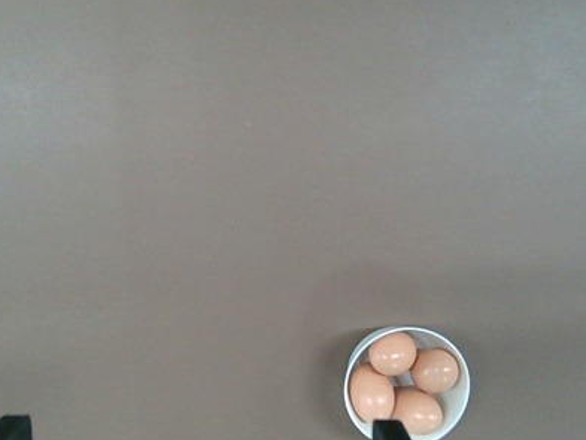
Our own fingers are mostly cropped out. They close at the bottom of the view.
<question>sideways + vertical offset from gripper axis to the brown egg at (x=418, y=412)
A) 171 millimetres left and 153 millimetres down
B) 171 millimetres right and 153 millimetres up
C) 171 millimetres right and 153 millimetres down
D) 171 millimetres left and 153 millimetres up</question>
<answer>C</answer>
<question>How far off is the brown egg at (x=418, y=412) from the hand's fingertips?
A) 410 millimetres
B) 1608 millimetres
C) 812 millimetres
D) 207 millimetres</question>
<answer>A</answer>
